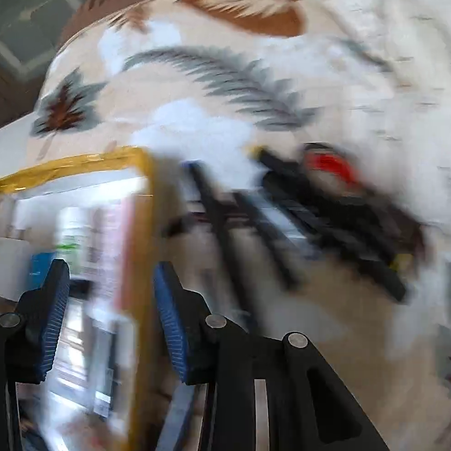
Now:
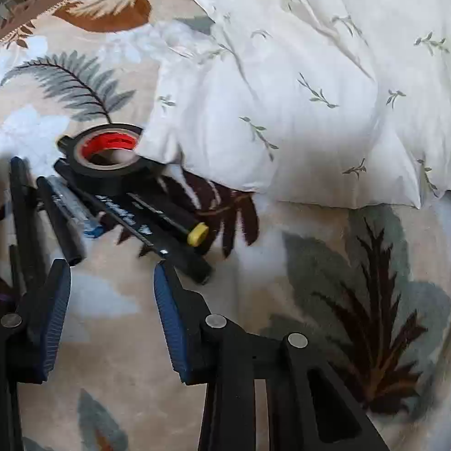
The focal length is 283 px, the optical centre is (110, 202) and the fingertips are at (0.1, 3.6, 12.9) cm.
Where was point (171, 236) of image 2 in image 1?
[384, 262]
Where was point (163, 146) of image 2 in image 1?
[394, 180]
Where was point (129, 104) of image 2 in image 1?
[322, 121]
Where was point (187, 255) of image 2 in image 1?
[393, 279]
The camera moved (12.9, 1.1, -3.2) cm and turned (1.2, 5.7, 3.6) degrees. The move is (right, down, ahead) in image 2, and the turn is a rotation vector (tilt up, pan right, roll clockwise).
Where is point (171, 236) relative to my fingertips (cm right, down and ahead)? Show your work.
Same point in image 1: (384, 262)
Lens distortion: too large to triangulate
Depth by eye: about 15.7 cm
Right of the camera = (x - centre x) * depth / focal length = (171 - 110) * 15.7 / 283 = 3.4 cm
Down from the camera = (y - centre y) * depth / focal length = (236 - 202) * 15.7 / 283 = 1.9 cm
From the fingertips = (right, down, depth) - fingertips = (3.4, 1.9, 15.7) - (0.1, 3.6, 12.9) = (3.3, -1.7, 2.8) cm
Between the fingers? no
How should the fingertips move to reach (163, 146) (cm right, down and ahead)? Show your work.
Same point in image 1: (394, 180)
Lens distortion: too large to triangulate
Depth by eye: about 16.5 cm
Right of the camera = (x - centre x) * depth / focal length = (163 - 110) * 16.5 / 283 = 3.1 cm
Down from the camera = (y - centre y) * depth / focal length = (146 - 202) * 16.5 / 283 = -3.3 cm
From the fingertips = (right, down, depth) - fingertips = (3.1, -3.3, 16.5) - (0.1, 3.6, 12.9) = (3.0, -6.9, 3.6) cm
Between the fingers? no
